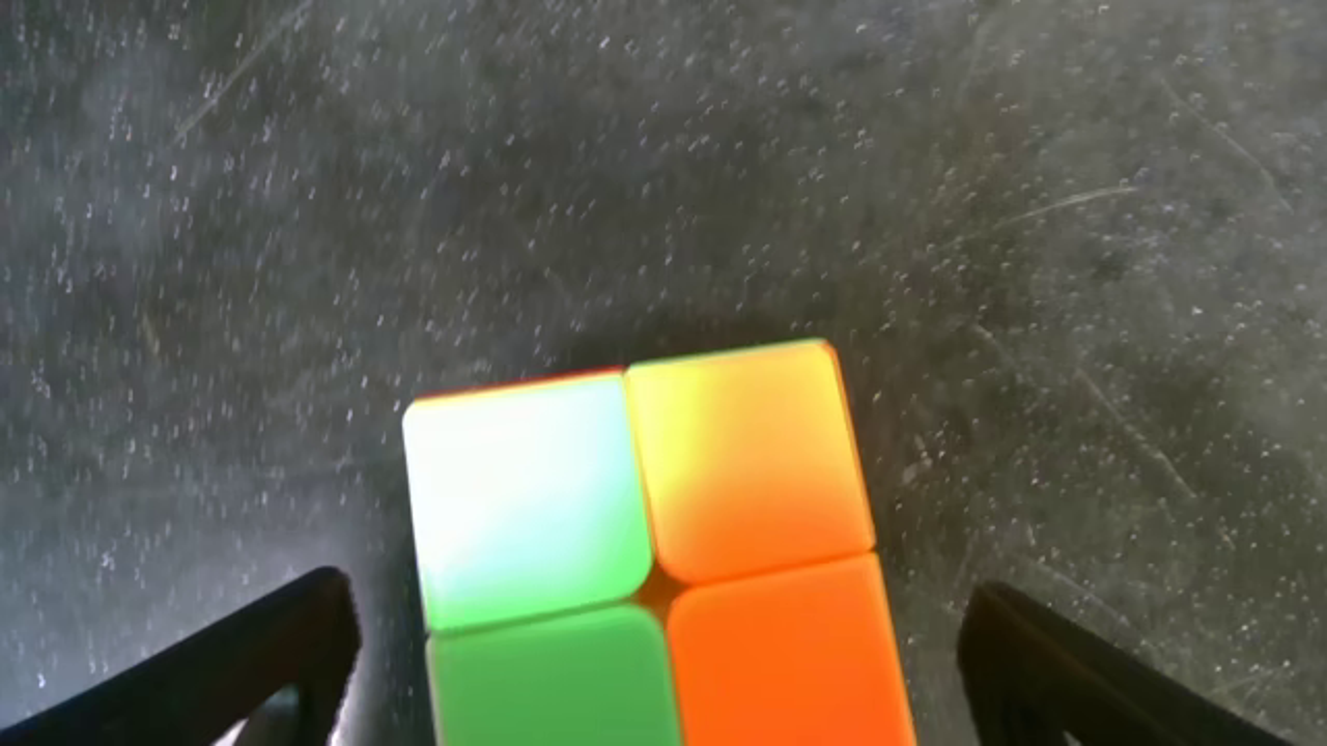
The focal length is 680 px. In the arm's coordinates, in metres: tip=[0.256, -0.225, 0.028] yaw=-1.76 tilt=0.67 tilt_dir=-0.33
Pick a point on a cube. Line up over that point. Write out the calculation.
Cube: at (647, 527)
Spot straight below the gripper: (662, 587)
Gap right in the image ~ -0.005 m
Gap up in the image ~ 0.009 m
Image right, in the arm's axes = (cos(yaw), sin(yaw)) = (cos(-1.76), sin(-1.76)) = (-0.188, -0.982)
Image up, in the arm's axes = (-sin(yaw), cos(yaw)) = (0.982, -0.188)
Move = gap right * image right + gap up * image up = -0.005 * (-0.188, -0.982) + 0.009 * (0.982, -0.188) = (0.010, 0.003) m
Goal = tip + move = (0.256, -0.225) + (0.010, 0.003) = (0.266, -0.222) m
Distance to move = sqrt(0.010**2 + 0.003**2) = 0.010 m
Lined up before moving (within 0.02 m)? 0.010 < 0.02, so yes
